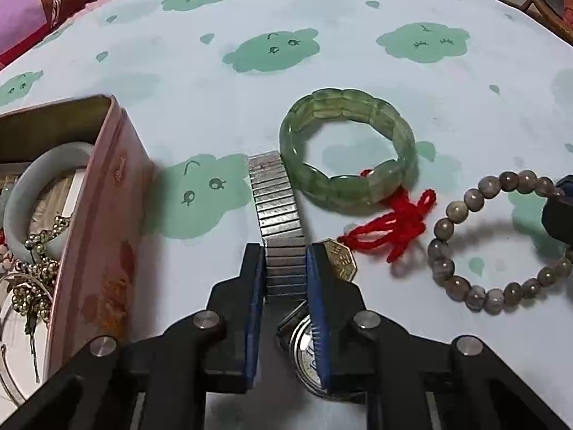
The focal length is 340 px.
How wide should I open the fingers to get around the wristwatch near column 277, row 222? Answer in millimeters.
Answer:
Looks like 15 millimeters.
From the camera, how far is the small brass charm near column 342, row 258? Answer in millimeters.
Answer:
That's 130 millimeters.
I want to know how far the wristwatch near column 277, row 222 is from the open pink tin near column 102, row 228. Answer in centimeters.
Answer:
Straight line: 6.7 centimeters.
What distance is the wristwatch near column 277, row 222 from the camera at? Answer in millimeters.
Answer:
It's about 126 millimeters away.
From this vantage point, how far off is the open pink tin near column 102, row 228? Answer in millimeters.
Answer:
Somewhere near 113 millimeters.
